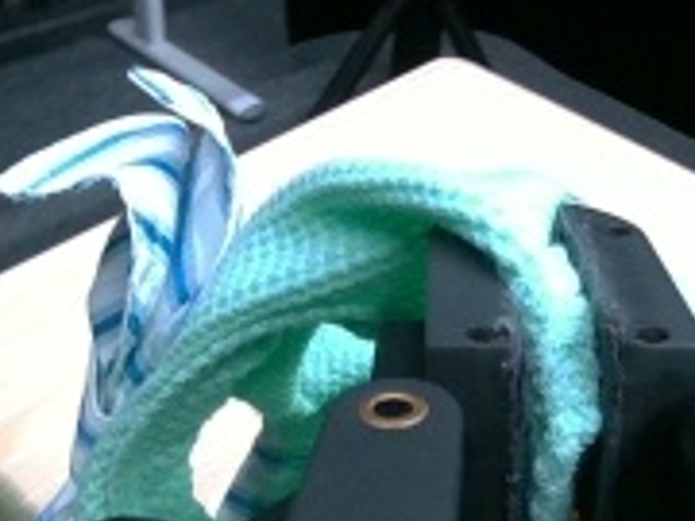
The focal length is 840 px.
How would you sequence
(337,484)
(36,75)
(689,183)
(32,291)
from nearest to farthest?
1. (337,484)
2. (32,291)
3. (689,183)
4. (36,75)

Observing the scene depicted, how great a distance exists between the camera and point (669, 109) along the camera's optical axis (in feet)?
5.122

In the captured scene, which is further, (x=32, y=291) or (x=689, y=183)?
(x=689, y=183)

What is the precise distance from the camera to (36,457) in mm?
440

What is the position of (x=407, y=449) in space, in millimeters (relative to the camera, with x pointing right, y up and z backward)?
(5, -15, -66)

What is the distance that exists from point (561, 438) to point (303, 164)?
564 mm

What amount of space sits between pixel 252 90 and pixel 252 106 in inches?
4.25

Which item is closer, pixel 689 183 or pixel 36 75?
pixel 689 183

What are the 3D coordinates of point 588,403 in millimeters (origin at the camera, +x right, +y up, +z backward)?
(24, -14, -81)

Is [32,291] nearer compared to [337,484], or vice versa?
[337,484]

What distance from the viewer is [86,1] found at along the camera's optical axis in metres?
2.203

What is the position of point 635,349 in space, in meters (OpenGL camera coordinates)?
(0.027, -0.008, -0.075)

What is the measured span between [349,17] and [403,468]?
1.846 meters

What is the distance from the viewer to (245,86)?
1964 millimetres

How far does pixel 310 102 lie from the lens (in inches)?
76.24

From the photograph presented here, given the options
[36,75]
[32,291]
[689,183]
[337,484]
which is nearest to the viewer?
[337,484]

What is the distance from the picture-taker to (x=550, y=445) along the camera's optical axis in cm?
8.0

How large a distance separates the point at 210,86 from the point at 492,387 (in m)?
1.899

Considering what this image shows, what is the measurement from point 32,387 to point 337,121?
12.40 inches

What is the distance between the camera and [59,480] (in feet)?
1.412

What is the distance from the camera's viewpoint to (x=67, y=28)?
2.094m

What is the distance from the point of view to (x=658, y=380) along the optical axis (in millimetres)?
76

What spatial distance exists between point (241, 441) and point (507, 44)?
1657mm
